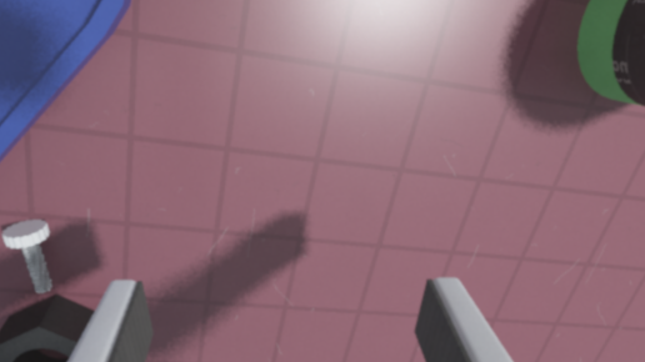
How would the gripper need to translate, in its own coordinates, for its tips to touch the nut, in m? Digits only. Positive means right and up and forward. (-0.089, -0.037, 0.024)
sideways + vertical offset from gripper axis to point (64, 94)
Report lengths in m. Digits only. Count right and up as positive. (-0.072, 0.040)
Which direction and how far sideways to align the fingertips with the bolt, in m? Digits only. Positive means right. -0.087
